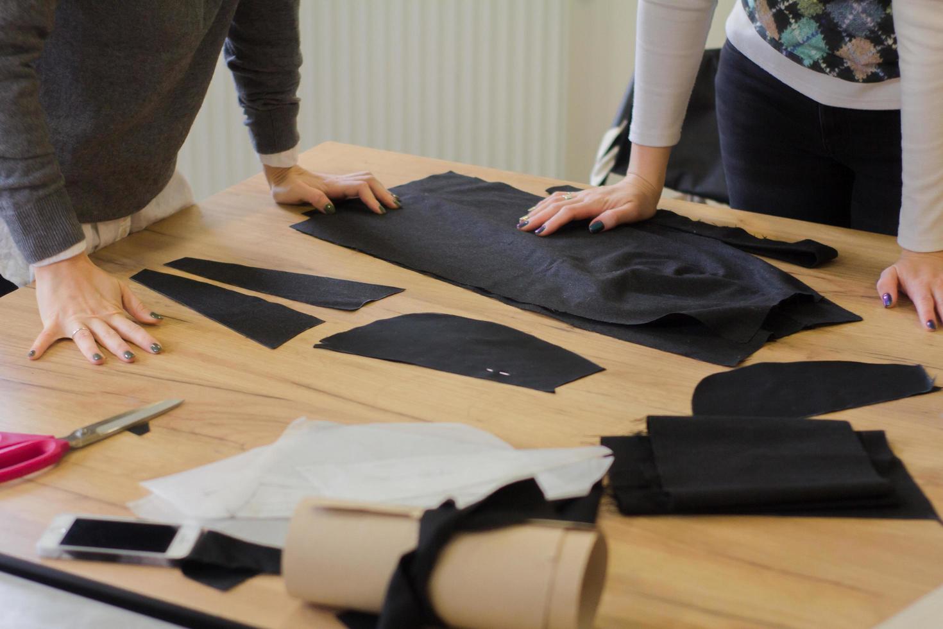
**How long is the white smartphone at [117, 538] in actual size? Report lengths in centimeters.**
Best guess, 12.7 centimeters.

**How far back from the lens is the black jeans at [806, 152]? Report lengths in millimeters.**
Close to 1724 millimeters.

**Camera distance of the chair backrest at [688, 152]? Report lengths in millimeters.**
2444 millimeters.

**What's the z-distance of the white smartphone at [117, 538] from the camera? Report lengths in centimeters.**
Somewhere near 113.4 centimeters.

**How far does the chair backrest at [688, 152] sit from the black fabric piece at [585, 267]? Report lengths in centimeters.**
Best guess: 97.4 centimeters.

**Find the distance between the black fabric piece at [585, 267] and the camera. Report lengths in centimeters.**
153.5 centimeters.

